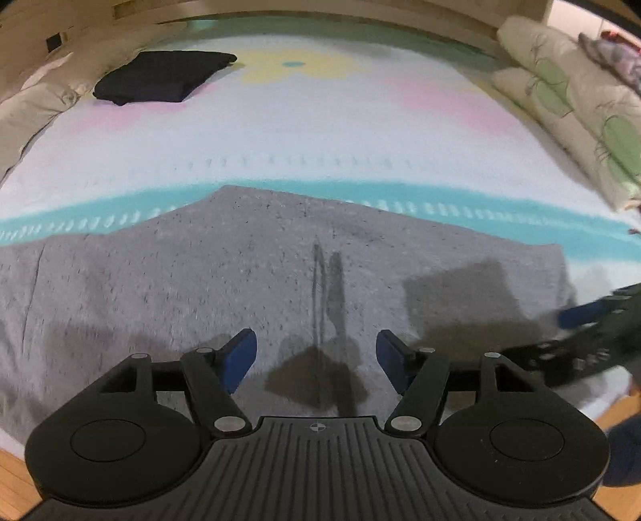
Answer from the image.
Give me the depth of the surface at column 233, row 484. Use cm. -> 4.3 centimetres
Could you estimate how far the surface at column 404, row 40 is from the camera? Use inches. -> 32.6 inches
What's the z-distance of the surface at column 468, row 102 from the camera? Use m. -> 0.511 metres
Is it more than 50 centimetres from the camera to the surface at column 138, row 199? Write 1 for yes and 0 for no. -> 0
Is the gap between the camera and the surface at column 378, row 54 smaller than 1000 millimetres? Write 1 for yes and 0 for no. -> 1
